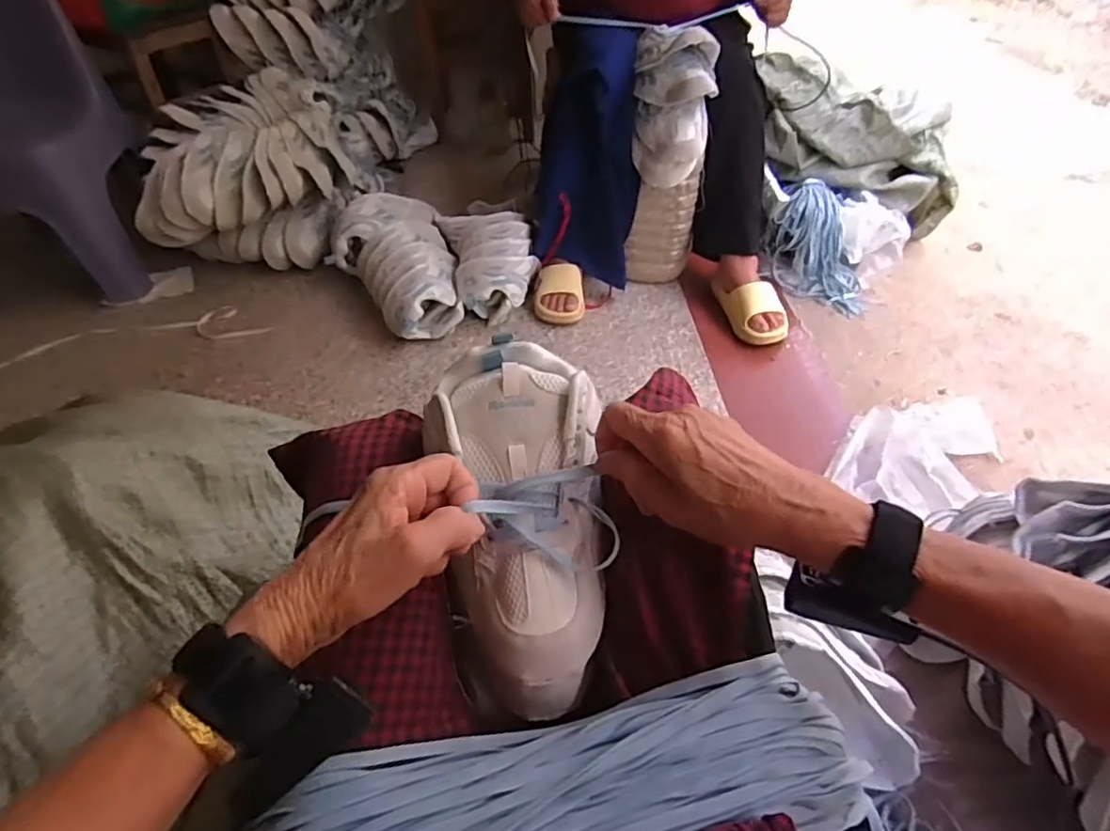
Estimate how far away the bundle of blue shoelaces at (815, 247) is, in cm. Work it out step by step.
Endpoints: (810, 179), (842, 314)
Real span ≈ 30.5 cm
Span in the image = √((842 - 810)² + (314 - 179)²) = 139 px
Focal length ≈ 620 px
Distance from the camera = focal length · real span / span in the image = 620 · 30.5 / 139 = 136.0 cm
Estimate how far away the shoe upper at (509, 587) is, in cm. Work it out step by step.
Endpoints: (509, 334), (514, 717)
Real span ≈ 26.4 cm
Span in the image = √((514 - 509)² + (717 - 334)²) = 383 px
Distance from the camera = focal length · real span / span in the image = 620 · 26.4 / 383 = 42.7 cm
